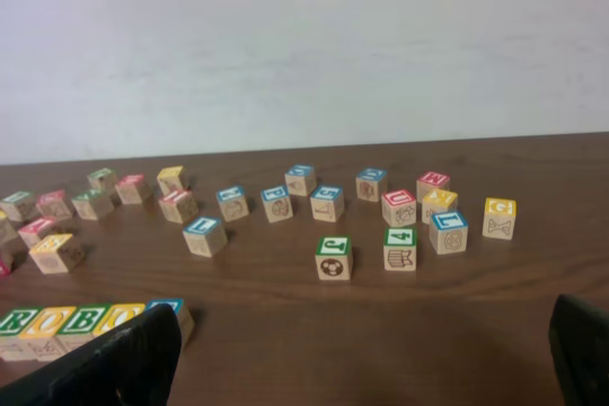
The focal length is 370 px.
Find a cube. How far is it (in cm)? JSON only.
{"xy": [334, 254], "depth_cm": 33.6}
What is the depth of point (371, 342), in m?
0.29
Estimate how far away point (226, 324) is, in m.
0.32
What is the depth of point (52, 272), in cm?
39.1
